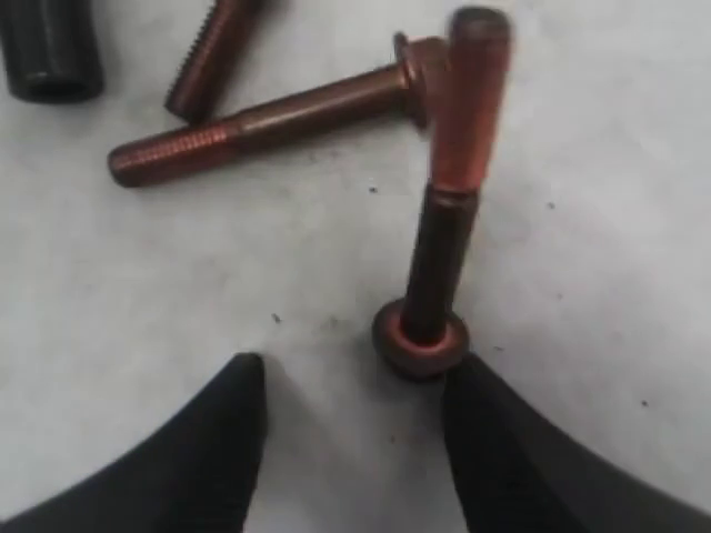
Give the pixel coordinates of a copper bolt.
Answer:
(443, 212)

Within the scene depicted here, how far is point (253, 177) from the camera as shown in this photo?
0.400 feet

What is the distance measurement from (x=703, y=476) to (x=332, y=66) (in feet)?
0.420

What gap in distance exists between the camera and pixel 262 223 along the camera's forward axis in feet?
0.401

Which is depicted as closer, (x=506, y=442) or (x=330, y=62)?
(x=506, y=442)

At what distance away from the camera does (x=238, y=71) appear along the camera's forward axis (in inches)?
4.78

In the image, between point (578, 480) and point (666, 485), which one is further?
point (666, 485)

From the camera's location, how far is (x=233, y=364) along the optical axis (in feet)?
0.353

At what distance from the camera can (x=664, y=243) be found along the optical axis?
12.7 centimetres

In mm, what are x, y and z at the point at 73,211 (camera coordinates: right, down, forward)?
(-62, -7, 120)

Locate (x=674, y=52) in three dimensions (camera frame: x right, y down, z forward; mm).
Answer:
(74, -44, 127)

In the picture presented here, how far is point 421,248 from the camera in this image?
98 millimetres

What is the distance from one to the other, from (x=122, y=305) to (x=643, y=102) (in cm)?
12.7

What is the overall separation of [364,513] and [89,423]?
6.4cm

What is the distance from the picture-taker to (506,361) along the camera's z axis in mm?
125

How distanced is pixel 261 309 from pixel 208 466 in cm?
4.8

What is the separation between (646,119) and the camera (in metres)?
0.127
